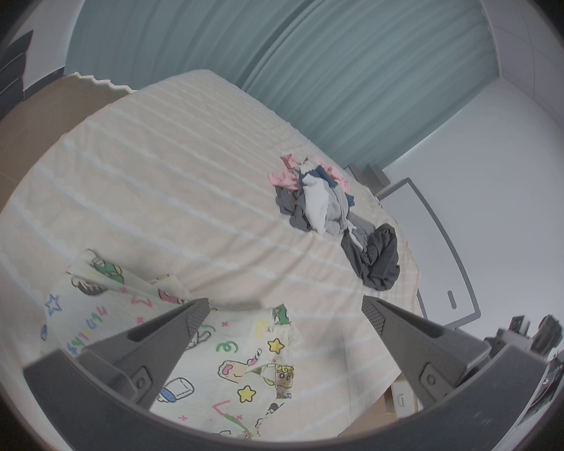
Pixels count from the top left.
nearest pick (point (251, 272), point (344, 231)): Point (251, 272)
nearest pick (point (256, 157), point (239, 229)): Point (239, 229)
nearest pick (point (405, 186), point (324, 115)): Point (324, 115)
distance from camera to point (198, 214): 0.283 m
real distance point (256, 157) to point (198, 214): 0.314 m
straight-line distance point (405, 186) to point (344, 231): 1.415 m
